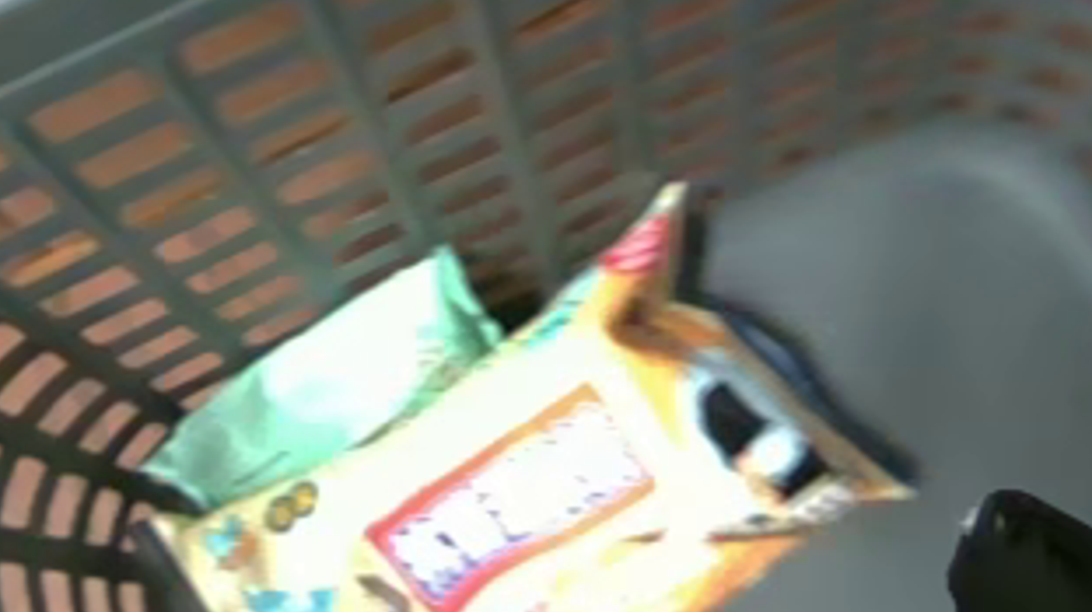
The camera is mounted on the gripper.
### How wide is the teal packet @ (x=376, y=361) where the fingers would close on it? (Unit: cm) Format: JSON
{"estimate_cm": 4.0}

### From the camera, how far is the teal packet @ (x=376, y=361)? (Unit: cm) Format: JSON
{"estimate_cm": 36.3}

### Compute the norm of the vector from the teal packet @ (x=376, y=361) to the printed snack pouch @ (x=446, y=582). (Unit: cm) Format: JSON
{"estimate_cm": 7.1}

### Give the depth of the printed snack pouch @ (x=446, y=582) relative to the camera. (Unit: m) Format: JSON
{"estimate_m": 0.350}

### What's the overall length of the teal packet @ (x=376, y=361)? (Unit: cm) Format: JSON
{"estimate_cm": 11.9}

